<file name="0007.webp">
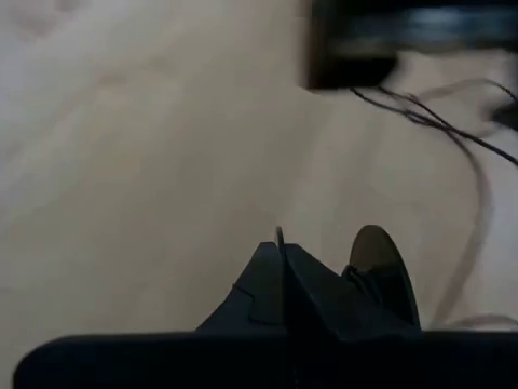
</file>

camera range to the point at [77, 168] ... 174 mm
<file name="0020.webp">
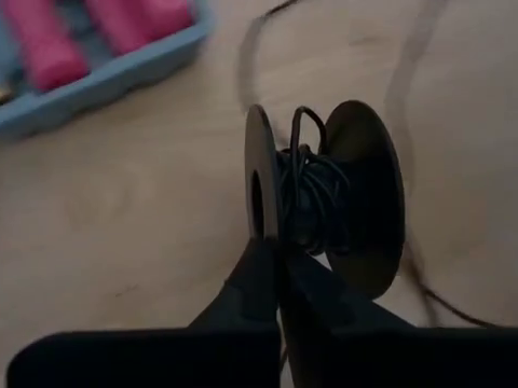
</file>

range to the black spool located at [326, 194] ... 124 mm
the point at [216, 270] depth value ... 160 mm
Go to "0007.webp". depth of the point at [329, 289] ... 73 mm
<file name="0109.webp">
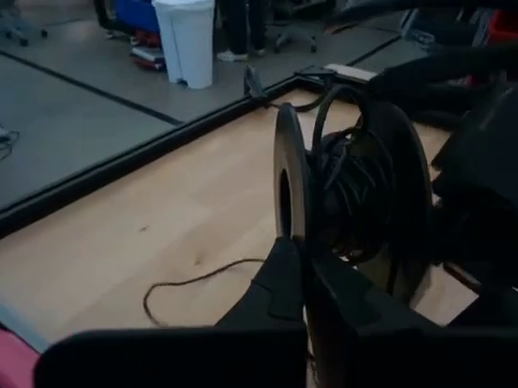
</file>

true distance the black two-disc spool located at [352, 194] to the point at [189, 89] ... 2831 mm
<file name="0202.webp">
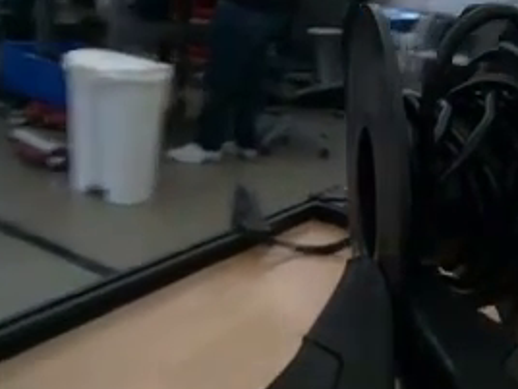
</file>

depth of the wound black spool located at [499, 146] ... 111 mm
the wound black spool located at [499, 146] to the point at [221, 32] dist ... 3384 mm
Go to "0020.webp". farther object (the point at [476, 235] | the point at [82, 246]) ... the point at [476, 235]
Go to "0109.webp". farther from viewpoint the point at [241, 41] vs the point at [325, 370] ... the point at [241, 41]
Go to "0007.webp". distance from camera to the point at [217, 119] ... 217 mm
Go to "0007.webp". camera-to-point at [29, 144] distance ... 171 mm
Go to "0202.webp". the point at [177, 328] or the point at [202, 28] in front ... the point at [177, 328]
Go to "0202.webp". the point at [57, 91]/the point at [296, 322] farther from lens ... the point at [57, 91]
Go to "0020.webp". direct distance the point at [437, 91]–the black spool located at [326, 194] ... 126 mm
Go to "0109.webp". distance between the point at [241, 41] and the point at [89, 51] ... 1546 mm
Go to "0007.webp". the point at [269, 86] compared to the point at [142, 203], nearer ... the point at [142, 203]
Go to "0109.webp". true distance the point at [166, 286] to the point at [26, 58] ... 3879 mm
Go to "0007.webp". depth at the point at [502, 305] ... 221 mm
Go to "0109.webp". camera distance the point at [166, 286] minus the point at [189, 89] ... -2484 mm
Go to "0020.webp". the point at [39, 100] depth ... 143 mm
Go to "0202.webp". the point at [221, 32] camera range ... 3378 mm
